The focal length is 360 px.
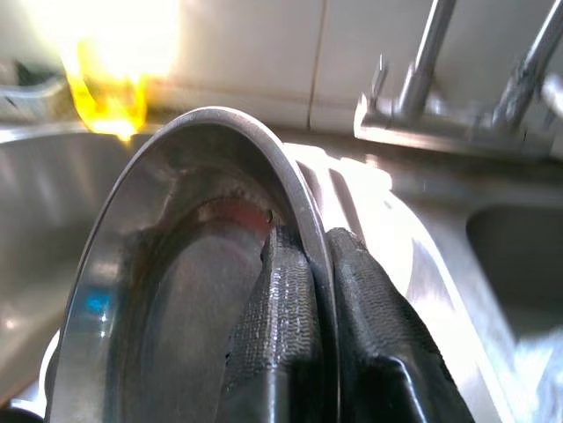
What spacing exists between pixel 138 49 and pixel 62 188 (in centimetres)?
17.2

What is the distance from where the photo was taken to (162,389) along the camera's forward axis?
0.574ft

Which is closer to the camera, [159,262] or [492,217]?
[159,262]

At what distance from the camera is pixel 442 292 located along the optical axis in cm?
24.8

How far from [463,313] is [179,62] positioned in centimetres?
37.4

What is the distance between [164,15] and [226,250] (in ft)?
1.07

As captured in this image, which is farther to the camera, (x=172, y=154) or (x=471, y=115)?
(x=471, y=115)

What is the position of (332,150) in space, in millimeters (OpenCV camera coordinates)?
(56, -64, 398)

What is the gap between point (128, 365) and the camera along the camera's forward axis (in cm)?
19.9

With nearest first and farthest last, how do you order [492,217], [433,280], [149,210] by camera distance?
[149,210] → [433,280] → [492,217]

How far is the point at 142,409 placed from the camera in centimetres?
18.2

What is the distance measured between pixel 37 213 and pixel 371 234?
353 mm

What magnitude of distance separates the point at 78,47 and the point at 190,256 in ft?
0.90

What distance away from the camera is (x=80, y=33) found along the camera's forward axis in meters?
0.33

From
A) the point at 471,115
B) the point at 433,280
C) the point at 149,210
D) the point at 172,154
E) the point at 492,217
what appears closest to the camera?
the point at 172,154

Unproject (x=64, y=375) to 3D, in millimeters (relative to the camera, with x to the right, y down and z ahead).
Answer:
(-116, 89, 189)

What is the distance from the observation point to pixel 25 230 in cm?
38.1

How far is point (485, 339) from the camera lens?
215 mm

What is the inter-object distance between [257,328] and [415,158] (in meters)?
0.37

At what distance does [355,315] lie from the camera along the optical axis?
0.07 metres

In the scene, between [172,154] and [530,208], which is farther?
[530,208]

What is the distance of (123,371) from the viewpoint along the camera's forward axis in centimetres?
19.8

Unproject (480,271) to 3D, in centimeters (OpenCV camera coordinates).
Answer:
(14.5, 4.7, 26.1)
